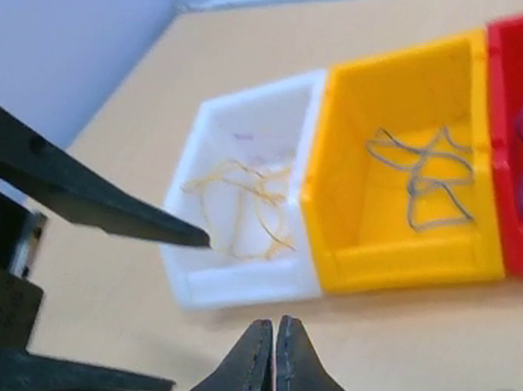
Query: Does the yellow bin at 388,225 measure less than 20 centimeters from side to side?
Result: Yes
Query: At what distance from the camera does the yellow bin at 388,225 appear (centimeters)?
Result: Roughly 44.6 centimeters.
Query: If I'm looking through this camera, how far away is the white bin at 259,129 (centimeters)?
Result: 52.3 centimeters or so.
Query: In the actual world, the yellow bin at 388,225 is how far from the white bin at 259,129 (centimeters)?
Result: Close to 15.4 centimeters.
